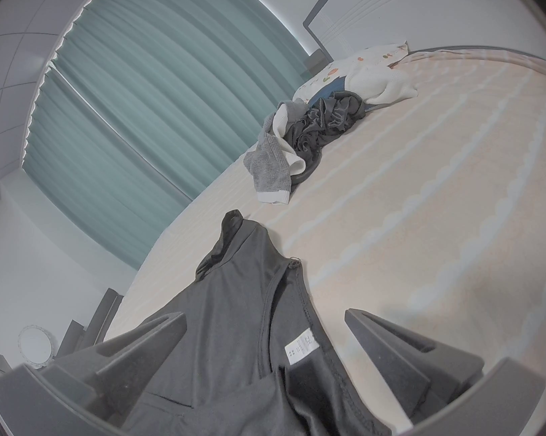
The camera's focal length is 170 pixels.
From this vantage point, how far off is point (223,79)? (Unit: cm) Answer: 118.7 cm.
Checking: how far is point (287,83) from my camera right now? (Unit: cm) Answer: 130.4 cm.
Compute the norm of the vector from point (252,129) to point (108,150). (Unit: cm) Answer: 145.7 cm.
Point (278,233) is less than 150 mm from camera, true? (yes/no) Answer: No.
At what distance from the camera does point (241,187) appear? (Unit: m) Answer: 0.589 m.
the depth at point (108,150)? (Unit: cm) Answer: 123.9 cm.
